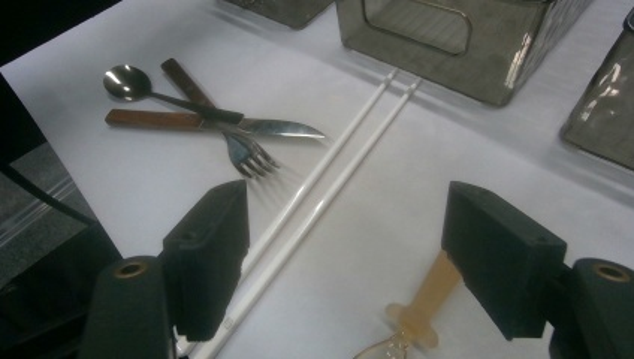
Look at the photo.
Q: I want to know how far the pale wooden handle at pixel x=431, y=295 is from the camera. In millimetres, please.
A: About 159 mm.
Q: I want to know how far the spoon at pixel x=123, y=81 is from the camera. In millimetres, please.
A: About 305 mm.
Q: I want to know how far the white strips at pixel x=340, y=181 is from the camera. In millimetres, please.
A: About 217 mm.
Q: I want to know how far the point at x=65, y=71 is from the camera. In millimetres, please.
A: About 361 mm.
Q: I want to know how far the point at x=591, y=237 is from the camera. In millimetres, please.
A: About 170 mm.
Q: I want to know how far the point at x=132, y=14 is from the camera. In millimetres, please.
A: About 406 mm.
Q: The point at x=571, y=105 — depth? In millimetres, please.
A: About 216 mm.
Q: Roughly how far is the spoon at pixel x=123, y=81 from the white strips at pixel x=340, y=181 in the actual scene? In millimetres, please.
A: About 237 mm.
